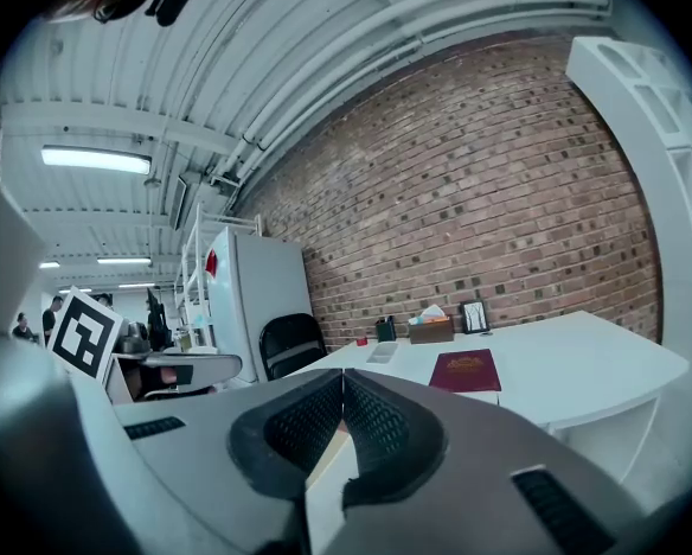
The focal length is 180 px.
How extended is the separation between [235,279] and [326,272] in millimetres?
602

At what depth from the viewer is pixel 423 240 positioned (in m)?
0.870

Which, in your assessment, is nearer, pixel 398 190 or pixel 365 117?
pixel 398 190

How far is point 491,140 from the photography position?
0.620m

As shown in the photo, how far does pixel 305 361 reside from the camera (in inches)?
40.05

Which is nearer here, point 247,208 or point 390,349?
point 390,349

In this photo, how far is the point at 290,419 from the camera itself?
6.0 cm

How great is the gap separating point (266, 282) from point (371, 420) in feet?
3.462

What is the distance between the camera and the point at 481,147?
65.6cm

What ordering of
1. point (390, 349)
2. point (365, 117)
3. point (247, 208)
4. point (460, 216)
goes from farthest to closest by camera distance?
point (247, 208)
point (365, 117)
point (460, 216)
point (390, 349)

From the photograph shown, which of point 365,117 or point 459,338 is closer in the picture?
point 459,338

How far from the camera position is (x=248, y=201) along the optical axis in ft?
6.637

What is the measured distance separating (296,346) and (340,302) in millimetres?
398

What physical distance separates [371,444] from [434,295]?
88.7 cm

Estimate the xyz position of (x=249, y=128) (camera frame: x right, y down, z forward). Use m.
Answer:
(-0.819, -1.265, 1.157)

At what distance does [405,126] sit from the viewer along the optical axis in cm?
87.6

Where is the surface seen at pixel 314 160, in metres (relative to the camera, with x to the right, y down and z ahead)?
(-0.259, -0.961, 1.317)

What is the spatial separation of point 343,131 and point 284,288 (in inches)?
48.91

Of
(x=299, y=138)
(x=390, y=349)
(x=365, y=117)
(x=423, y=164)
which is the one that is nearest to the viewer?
(x=390, y=349)

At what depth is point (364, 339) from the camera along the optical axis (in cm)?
96.0

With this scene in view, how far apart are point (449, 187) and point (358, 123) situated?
839 mm

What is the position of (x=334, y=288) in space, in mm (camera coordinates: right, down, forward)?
(-77, 77, 1221)

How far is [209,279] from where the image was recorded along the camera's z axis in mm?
1058
